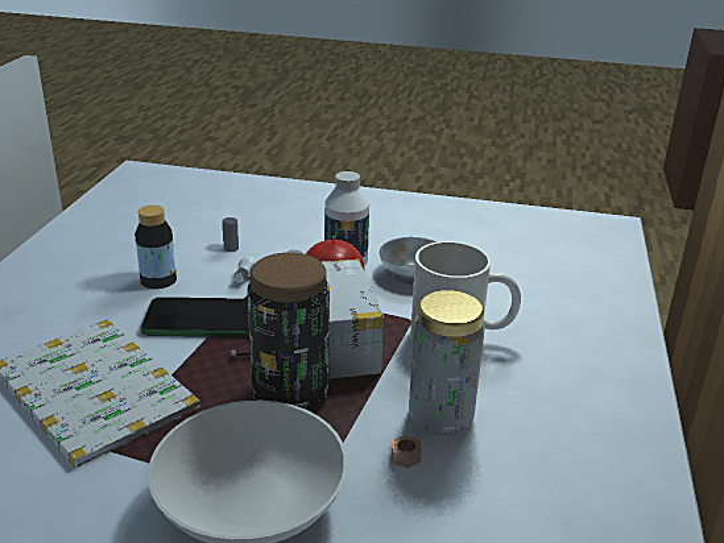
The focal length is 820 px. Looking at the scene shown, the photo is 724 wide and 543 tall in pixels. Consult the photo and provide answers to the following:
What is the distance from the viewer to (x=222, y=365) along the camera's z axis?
86.2cm

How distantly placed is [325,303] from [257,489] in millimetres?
173

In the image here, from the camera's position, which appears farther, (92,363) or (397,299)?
(397,299)

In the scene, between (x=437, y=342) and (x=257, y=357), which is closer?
(x=437, y=342)

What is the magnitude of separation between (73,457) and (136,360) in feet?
0.481

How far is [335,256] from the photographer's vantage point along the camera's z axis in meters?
0.941

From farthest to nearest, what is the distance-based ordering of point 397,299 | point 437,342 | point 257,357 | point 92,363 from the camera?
point 397,299, point 92,363, point 257,357, point 437,342

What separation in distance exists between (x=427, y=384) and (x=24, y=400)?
386 millimetres

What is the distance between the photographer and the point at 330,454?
709 millimetres

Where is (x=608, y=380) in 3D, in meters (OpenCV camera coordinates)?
(0.258, 0.114, 0.858)

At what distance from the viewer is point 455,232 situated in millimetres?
1144

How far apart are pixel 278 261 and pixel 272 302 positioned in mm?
49

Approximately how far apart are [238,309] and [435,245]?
0.238 m

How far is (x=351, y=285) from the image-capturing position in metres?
0.873

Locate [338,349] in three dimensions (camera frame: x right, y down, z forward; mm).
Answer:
(-24, 79, 831)

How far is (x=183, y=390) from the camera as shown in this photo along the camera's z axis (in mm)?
810

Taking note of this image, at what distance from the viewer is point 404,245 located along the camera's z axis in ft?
3.465

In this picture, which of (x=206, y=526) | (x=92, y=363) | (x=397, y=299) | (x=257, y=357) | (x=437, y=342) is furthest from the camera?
(x=397, y=299)

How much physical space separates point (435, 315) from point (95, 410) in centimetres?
33.5

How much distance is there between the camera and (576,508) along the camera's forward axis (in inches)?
27.60

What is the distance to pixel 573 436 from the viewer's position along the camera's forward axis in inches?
30.70

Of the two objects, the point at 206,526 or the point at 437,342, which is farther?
the point at 437,342

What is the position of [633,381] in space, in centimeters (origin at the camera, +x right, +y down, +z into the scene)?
(28.4, 11.5, 85.7)
